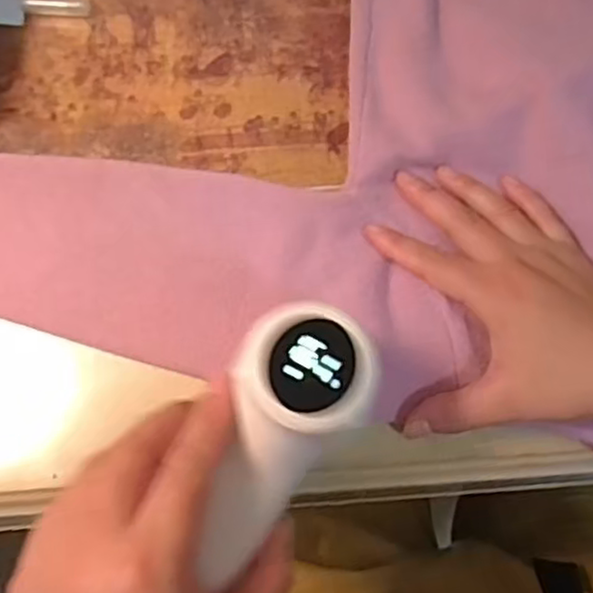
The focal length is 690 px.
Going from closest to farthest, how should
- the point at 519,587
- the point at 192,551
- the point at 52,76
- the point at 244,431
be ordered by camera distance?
the point at 192,551, the point at 244,431, the point at 52,76, the point at 519,587

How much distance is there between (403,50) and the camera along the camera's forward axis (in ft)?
1.305

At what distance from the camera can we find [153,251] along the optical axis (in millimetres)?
375

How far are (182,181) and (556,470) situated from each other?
0.250 m

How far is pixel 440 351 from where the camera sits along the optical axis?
349mm

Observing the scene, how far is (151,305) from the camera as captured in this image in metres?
0.368

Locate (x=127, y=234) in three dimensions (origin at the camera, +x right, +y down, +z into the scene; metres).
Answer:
(-0.090, -0.035, 0.378)

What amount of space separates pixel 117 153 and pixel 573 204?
26.0cm

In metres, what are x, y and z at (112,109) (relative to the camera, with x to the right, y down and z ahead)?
(-0.108, -0.112, 0.407)

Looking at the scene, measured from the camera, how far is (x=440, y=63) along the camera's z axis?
39.1cm

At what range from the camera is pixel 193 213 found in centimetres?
37.6

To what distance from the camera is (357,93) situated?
1.278ft

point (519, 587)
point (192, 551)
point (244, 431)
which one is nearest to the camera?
point (192, 551)

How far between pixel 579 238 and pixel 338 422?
0.185 metres

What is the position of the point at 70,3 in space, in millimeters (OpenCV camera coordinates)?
(-142, -186, 430)

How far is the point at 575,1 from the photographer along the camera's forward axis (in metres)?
0.397

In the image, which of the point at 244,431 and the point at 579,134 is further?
the point at 579,134

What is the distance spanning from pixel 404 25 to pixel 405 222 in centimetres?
13.1

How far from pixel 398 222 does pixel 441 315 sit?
0.188 ft

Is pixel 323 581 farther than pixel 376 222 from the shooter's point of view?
Yes

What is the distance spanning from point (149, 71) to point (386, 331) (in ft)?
0.704

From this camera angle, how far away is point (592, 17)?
0.389m

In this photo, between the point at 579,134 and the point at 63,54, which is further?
the point at 63,54
